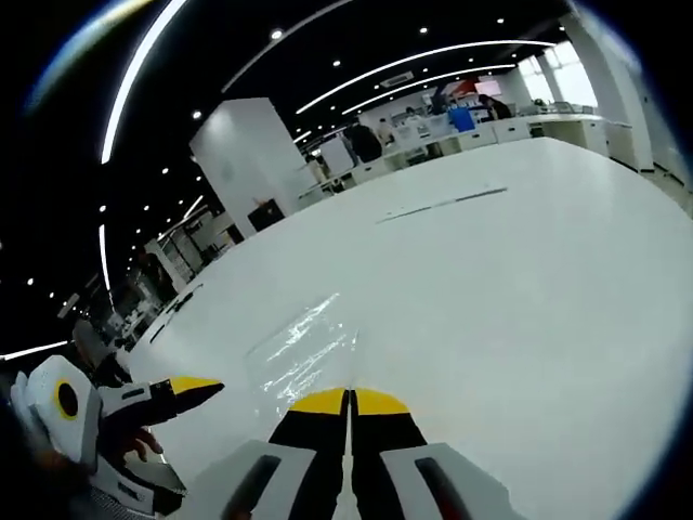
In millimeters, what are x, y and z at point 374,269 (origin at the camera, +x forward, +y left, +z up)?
(343, -40, 12)

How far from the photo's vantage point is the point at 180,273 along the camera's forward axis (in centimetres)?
479.3

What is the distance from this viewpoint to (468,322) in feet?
0.608

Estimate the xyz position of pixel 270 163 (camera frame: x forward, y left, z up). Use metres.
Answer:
(2.395, 0.924, 1.368)

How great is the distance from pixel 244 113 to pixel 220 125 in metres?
0.332

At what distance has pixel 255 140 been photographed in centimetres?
222.4

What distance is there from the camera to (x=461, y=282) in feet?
0.755

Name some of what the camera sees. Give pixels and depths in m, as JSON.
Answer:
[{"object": "zip bag", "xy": [306, 349], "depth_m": 0.260}]

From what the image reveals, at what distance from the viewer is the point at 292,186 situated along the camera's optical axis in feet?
8.570

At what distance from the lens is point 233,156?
7.504 ft

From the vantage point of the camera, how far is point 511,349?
140mm

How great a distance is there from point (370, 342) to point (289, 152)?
3.085 metres

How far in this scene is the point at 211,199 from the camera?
2850mm

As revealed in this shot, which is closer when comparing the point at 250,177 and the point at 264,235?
the point at 264,235

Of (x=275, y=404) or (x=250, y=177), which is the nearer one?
(x=275, y=404)

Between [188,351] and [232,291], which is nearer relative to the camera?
[188,351]

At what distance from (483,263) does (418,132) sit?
216.7cm

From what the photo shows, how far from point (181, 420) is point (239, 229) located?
3067mm
